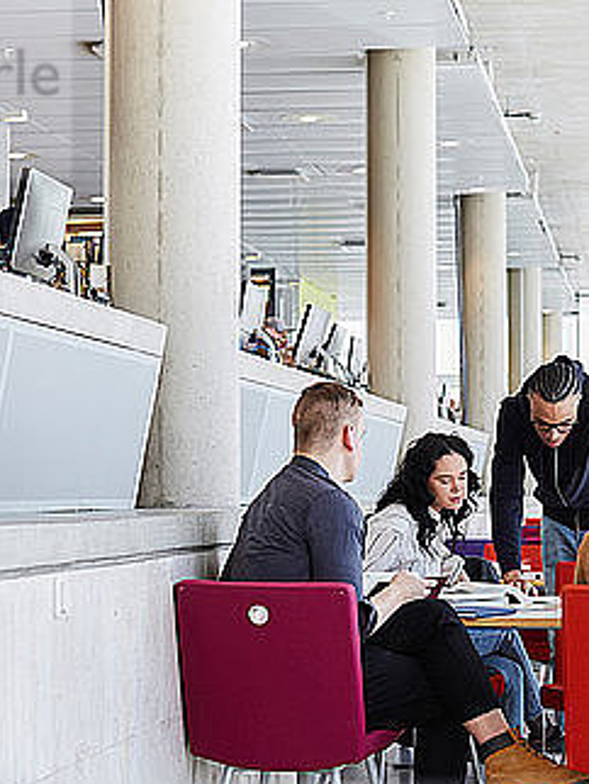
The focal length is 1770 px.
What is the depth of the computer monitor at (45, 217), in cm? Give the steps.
Opposite edges: (49, 175), (35, 280)
Real size ≈ 35.5 cm
Size in pixels = √((49 − 35)² + (280 − 175)²) = 106 px
Depth = focal length × real size / size in pixels = 1770 × 35.5 / 106 = 592.8 cm
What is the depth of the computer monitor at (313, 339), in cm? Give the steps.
Opposite edges: (321, 308), (304, 367)
Real size ≈ 38.3 cm
Size in pixels = √((321 − 304)² + (367 − 308)²) = 61 px
Depth = focal length × real size / size in pixels = 1770 × 38.3 / 61 = 1111.3 cm
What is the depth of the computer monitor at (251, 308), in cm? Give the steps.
Opposite edges: (252, 281), (244, 335)
Real size ≈ 28.6 cm
Size in pixels = √((252 − 244)² + (335 − 281)²) = 55 px
Depth = focal length × real size / size in pixels = 1770 × 28.6 / 55 = 920.4 cm
